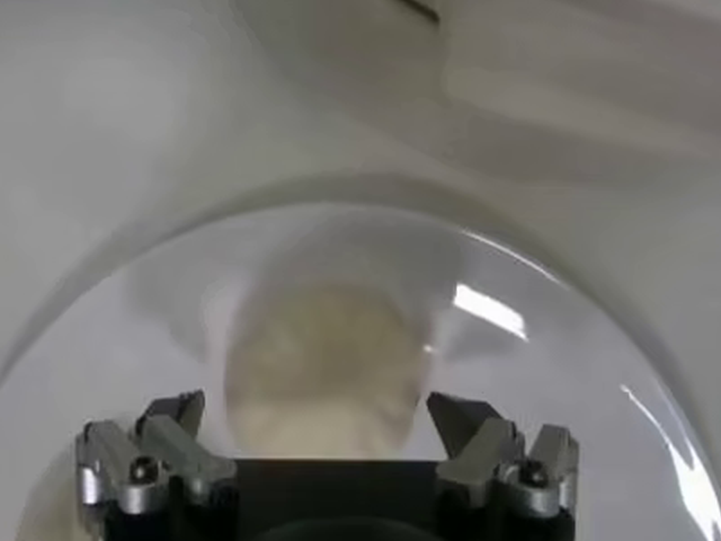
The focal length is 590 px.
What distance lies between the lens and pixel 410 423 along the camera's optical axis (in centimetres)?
25.7

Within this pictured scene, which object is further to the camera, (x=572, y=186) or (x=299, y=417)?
(x=572, y=186)

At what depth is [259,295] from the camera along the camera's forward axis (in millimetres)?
245

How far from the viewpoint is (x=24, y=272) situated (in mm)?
243

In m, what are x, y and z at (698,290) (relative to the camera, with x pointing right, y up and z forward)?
(0.155, -0.009, 0.290)

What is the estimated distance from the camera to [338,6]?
0.282 metres

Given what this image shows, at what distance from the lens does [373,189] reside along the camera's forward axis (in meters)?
0.273

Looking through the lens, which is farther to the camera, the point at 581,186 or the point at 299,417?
the point at 581,186

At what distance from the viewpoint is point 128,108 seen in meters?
0.260

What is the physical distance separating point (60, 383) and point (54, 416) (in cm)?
1.3

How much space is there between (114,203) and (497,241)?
0.169 meters

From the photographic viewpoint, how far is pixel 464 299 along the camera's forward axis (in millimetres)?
258

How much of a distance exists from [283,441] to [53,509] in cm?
9.2

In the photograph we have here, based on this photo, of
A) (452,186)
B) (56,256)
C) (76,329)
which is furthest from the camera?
(452,186)

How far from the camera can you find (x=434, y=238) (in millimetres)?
253

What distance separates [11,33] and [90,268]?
119 mm

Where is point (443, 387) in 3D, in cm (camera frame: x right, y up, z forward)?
(3.5, -5.0, 26.0)

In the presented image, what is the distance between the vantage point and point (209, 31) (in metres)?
0.270

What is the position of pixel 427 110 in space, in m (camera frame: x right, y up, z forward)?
(0.030, 0.075, 0.282)

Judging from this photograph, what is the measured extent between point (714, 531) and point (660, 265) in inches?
4.51

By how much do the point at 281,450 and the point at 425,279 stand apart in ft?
0.310

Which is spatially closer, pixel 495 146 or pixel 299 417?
pixel 299 417

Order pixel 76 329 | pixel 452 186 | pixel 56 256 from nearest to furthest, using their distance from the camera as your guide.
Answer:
pixel 76 329
pixel 56 256
pixel 452 186
